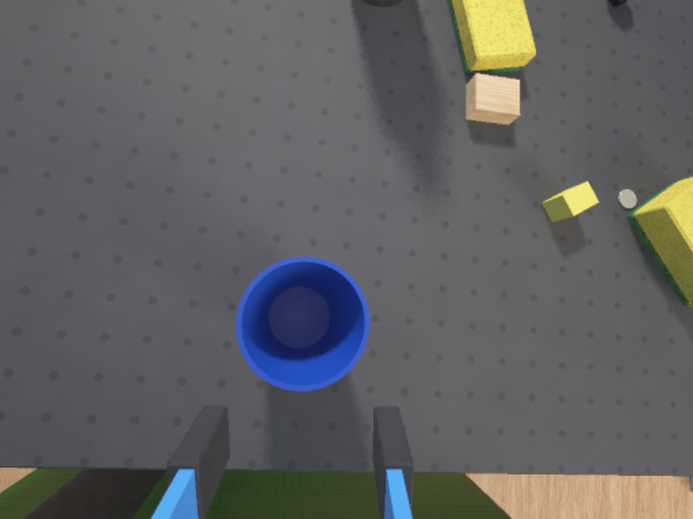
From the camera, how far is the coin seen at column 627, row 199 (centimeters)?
Approximately 35.8 cm.

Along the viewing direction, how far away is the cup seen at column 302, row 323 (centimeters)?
Its depth is about 29.1 cm.

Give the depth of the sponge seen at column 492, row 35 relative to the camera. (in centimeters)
About 32.6 cm from the camera.

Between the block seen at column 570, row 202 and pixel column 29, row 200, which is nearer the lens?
Pixel column 29, row 200 is closer to the camera.

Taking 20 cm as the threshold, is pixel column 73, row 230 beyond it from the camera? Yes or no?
yes

